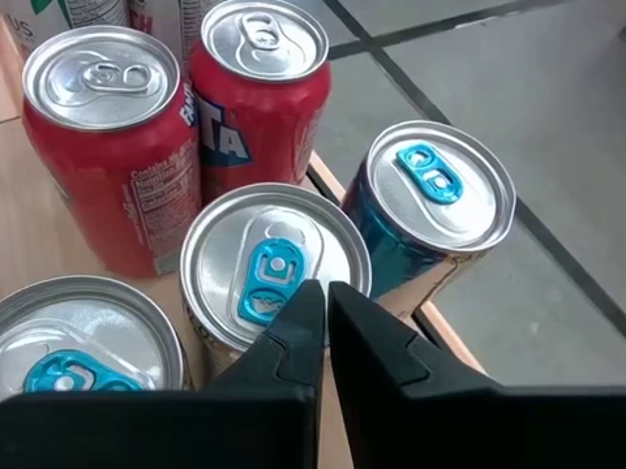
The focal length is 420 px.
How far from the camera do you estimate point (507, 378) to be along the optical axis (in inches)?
47.13

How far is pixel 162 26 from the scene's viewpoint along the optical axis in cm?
21.8

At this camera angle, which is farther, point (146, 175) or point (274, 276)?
point (146, 175)

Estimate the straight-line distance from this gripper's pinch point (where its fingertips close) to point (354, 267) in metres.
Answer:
0.013

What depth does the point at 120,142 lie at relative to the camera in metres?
0.144

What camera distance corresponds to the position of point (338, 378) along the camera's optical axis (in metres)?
0.095

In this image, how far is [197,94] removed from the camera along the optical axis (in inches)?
6.86

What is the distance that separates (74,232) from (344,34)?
180.4 cm

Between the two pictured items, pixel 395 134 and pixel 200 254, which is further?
pixel 395 134

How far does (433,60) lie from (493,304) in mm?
1094

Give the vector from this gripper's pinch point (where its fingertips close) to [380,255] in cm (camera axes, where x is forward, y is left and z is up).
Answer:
(2.9, -1.6, 1.0)

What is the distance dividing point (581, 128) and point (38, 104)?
2.081 meters

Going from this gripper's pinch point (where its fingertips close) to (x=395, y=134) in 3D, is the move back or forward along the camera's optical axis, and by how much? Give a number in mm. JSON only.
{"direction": "forward", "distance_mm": 35}

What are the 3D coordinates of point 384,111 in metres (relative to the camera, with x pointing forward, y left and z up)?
(1.621, -0.269, 0.470)

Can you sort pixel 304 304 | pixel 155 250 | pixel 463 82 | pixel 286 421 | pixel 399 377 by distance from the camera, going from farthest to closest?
pixel 463 82, pixel 155 250, pixel 304 304, pixel 399 377, pixel 286 421

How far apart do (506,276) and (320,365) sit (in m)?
1.436

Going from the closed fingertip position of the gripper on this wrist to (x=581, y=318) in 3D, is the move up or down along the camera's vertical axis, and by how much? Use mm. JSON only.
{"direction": "down", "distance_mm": 243}

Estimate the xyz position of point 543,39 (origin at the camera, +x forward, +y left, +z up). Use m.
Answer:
(2.063, -1.109, 0.940)

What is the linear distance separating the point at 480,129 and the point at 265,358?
1.788m

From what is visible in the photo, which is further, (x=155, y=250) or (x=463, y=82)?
(x=463, y=82)

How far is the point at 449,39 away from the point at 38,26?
205.2 centimetres

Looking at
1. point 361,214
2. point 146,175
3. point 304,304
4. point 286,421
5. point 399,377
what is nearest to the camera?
point 286,421

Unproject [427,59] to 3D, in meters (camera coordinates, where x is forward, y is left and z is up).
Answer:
(1.827, -0.489, 0.754)

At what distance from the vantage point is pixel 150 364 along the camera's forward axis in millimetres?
96

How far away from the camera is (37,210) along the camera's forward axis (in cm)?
24.6

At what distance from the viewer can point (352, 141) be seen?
1515 mm

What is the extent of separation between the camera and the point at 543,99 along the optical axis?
1.834 m
